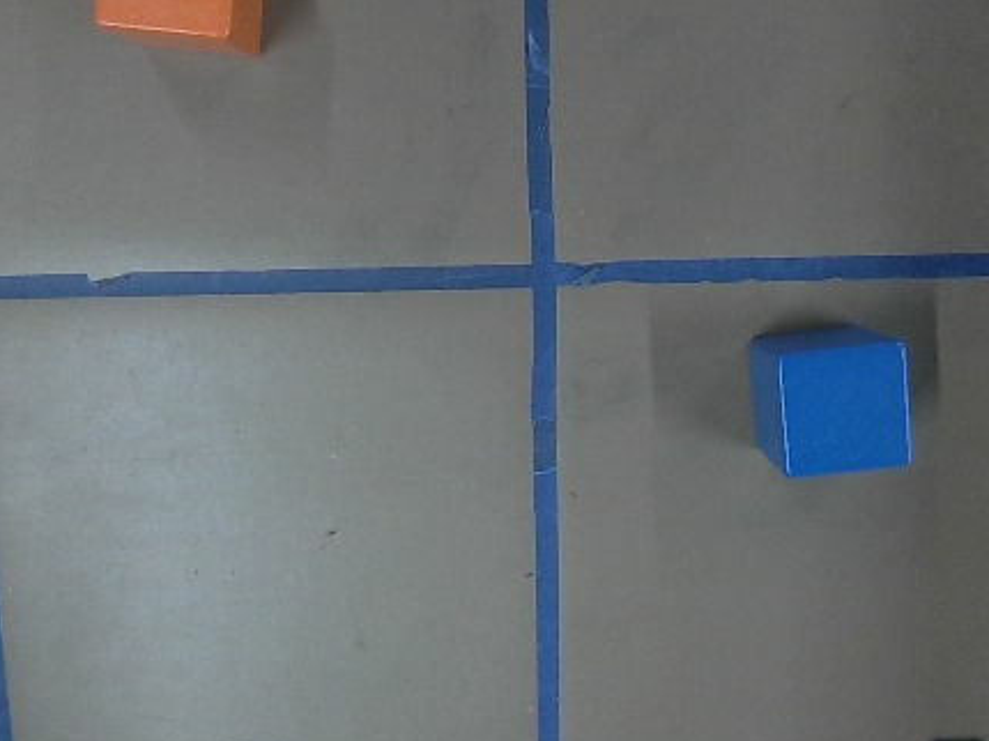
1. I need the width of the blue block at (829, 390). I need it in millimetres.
58mm
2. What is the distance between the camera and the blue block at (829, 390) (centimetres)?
40.2cm
